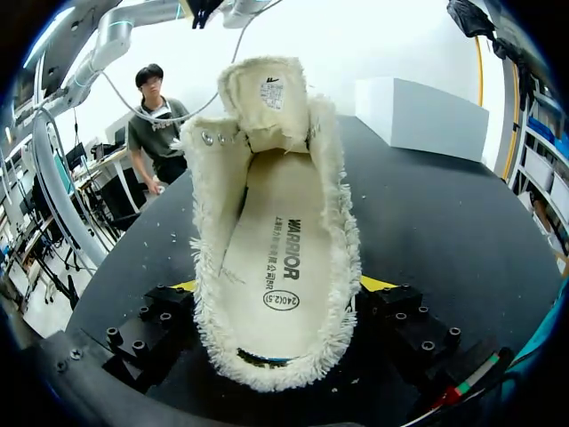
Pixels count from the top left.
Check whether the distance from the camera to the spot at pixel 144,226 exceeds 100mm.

Yes.

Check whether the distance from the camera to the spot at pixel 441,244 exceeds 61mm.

Yes.

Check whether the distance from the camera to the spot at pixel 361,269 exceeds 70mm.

Yes.

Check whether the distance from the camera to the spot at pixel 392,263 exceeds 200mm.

No.

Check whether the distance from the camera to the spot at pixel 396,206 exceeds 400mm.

No.

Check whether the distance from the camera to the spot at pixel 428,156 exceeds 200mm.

Yes.

